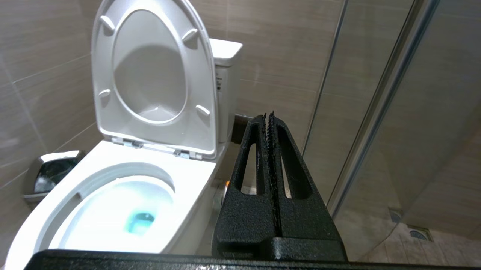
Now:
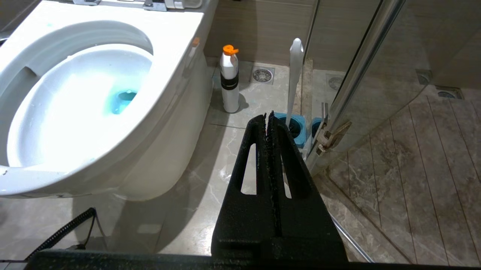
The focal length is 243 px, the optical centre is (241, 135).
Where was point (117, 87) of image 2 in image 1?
[137, 208]
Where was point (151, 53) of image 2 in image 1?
[172, 187]
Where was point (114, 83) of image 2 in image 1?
[136, 205]
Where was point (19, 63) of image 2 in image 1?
[75, 190]
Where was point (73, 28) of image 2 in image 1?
[119, 164]
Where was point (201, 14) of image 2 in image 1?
[214, 164]
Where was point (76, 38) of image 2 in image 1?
[118, 170]
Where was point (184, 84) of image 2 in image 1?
[194, 218]
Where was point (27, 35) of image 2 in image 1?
[86, 168]
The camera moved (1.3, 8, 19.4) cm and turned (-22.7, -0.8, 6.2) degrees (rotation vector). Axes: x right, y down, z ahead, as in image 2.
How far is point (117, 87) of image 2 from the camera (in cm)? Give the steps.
Same point in image 1: (137, 208)
Lens distortion: small
Corrected for the turn = (137, 208) rotated by (22.7, 0.8, -6.2) degrees = (149, 120)
Parallax in y = 120 - 87 = 33 px
Pixels from centre = 120 - 135 = -15 px
Depth = (focal length * move down - pixels from centre * move ahead) / parallax = (243 * 8 - (-15) * 19.4) / 33 = (1944 - (-291)) / 33 = 2235 / 33 = 67.7 cm
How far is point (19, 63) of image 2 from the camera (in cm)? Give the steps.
Same point in image 1: (75, 190)
Lens distortion: small
Corrected for the turn = (75, 190) rotated by (22.7, 0.8, -6.2) degrees = (85, 110)
Parallax in x = 85 - 19 = 66 px
Pixels from centre = 85 - 241 = -156 px
Depth = (focal length * move right - pixels from centre * move ahead) / parallax = (243 * 1.3 - (-156) * 19.4) / 66 = (315.9 - (-3026.4)) / 66 = 3342.3 / 66 = 50.6 cm
